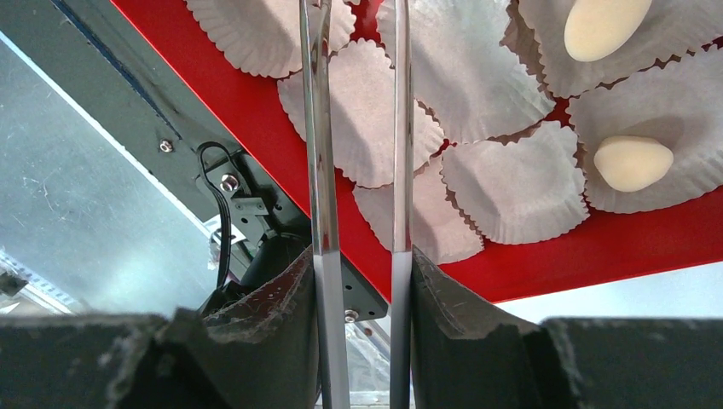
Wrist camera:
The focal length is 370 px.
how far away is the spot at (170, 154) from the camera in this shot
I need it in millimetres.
Approx. 283 millimetres.
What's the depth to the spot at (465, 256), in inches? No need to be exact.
Approx. 10 inches.
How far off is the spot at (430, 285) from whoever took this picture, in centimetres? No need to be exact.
Approx. 10 centimetres.
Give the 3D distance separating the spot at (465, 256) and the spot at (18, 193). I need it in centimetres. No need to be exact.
Approx. 44 centimetres.
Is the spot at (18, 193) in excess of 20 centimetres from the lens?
Yep.
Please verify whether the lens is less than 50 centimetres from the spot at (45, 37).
Yep.
